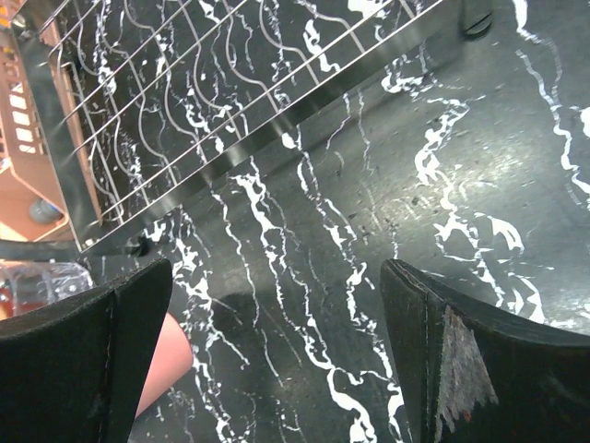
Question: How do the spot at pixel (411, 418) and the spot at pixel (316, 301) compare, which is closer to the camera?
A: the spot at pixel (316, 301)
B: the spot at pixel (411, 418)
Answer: B: the spot at pixel (411, 418)

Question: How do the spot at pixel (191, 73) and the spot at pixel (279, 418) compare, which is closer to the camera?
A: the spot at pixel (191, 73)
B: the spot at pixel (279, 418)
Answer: B: the spot at pixel (279, 418)

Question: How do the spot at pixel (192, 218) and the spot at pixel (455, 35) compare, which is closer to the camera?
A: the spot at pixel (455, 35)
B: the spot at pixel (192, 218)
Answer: A: the spot at pixel (455, 35)

